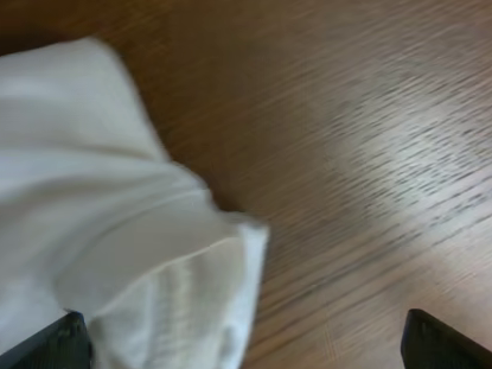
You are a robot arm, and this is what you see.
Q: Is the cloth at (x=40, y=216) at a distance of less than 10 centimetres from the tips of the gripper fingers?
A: yes
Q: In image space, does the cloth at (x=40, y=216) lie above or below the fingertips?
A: above
